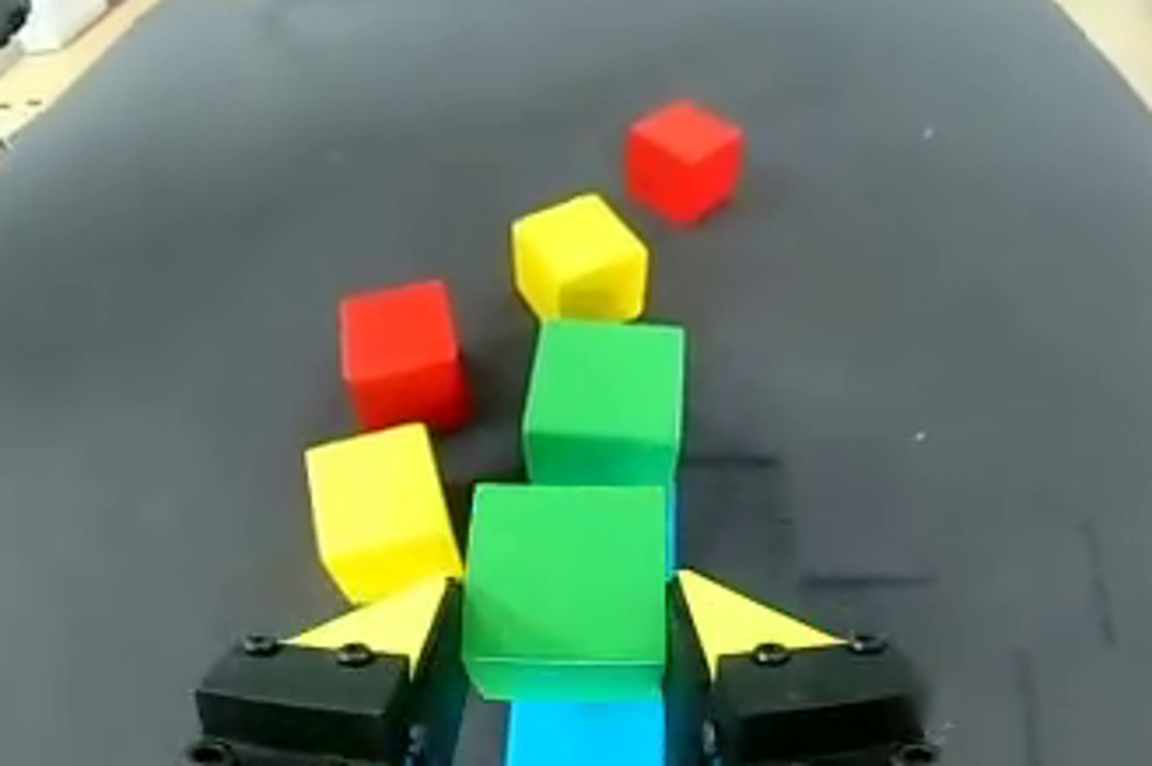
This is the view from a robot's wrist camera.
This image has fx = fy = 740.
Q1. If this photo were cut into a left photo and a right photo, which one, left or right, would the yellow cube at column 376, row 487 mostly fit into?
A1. Left.

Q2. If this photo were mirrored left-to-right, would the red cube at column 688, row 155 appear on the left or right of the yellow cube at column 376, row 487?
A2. Left.

